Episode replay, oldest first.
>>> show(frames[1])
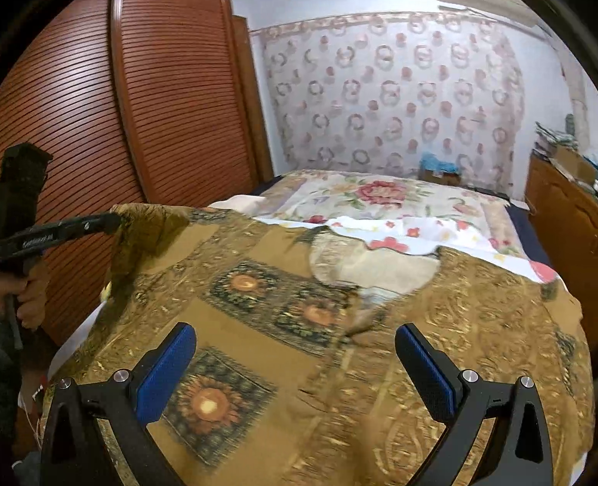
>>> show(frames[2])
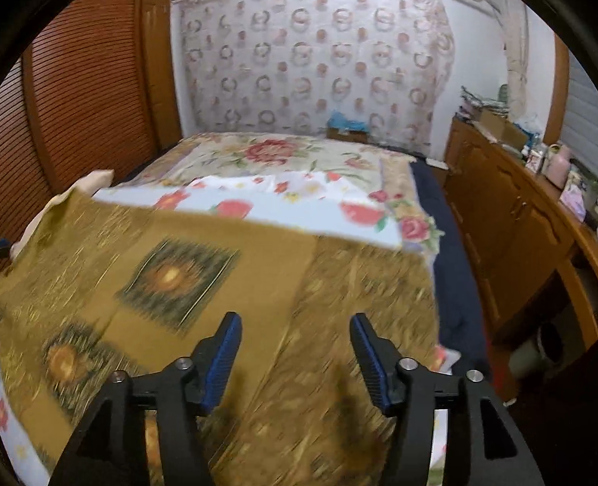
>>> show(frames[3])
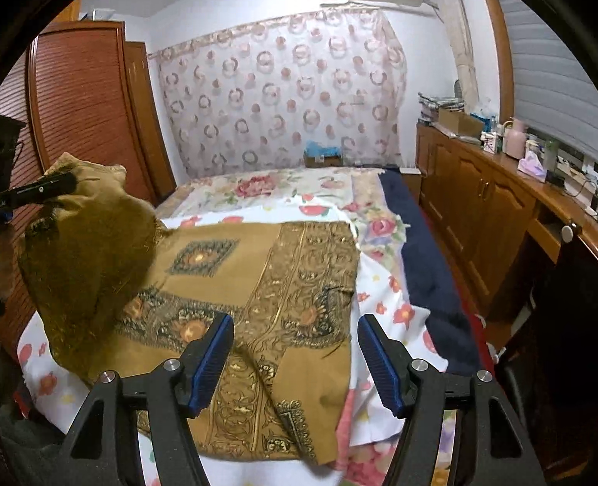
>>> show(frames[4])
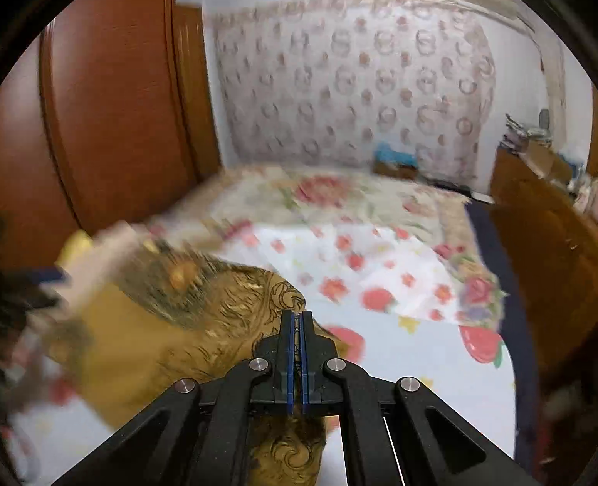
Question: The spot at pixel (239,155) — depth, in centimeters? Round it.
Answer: 205 centimeters.

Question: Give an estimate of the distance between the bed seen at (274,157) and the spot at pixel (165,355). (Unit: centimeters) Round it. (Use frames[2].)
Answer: 101 centimeters.

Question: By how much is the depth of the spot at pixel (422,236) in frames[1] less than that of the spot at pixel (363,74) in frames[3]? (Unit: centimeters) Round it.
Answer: 87 centimeters.

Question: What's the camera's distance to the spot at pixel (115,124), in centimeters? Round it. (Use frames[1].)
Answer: 62 centimeters.

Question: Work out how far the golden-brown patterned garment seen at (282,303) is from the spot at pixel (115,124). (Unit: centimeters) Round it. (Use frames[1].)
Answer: 93 centimeters.

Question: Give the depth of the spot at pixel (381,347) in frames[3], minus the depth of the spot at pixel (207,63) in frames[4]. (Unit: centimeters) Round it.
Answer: -146 centimeters.

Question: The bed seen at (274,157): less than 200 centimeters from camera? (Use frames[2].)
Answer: Yes.

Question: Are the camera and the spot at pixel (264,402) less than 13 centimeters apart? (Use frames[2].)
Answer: Yes.

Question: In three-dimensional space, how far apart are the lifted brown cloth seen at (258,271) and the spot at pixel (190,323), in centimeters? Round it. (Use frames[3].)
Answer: 10 centimeters.

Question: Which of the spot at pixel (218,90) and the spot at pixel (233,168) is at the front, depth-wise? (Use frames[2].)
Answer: The spot at pixel (233,168).

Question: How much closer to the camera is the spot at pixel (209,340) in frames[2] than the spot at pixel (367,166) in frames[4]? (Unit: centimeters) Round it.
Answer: 166 centimeters.

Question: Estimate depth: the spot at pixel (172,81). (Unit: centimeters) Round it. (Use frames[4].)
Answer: 91 centimeters.

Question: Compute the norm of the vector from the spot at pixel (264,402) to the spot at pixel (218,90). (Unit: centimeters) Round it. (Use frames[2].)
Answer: 223 centimeters.

